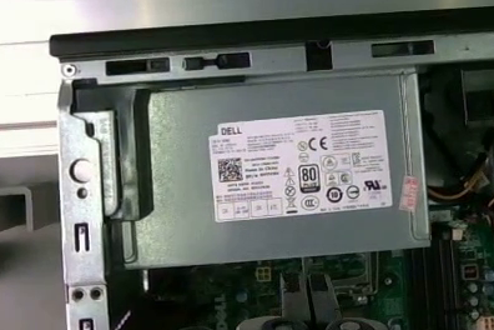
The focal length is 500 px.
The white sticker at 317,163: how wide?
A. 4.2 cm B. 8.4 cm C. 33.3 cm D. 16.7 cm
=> A
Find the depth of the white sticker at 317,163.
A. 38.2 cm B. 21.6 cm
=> B
